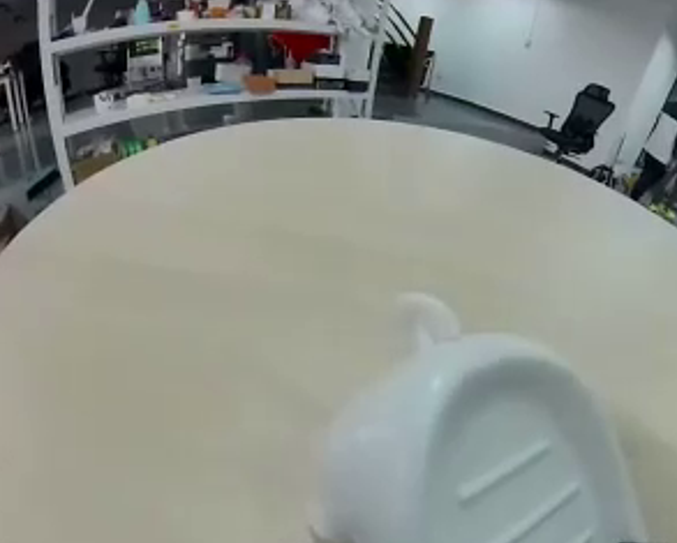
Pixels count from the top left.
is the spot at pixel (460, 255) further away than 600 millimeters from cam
No
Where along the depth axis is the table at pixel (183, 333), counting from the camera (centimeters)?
21.8
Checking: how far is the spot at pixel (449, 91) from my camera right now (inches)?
232.4
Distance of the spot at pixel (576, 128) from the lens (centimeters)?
337.3
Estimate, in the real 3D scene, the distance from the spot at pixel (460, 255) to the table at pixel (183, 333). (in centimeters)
23.0
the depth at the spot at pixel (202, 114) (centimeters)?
317.9
